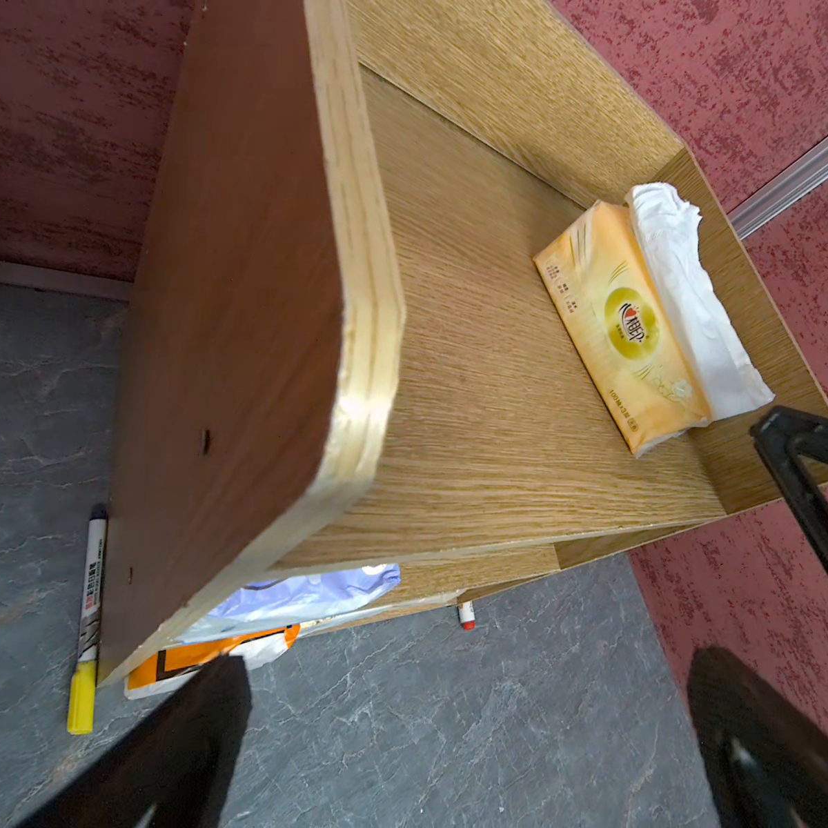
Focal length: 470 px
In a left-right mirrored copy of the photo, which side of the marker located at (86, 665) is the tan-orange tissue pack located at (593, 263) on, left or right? left
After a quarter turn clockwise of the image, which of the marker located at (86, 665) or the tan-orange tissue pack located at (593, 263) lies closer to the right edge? the tan-orange tissue pack
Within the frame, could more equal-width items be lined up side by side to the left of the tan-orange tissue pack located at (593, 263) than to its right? yes
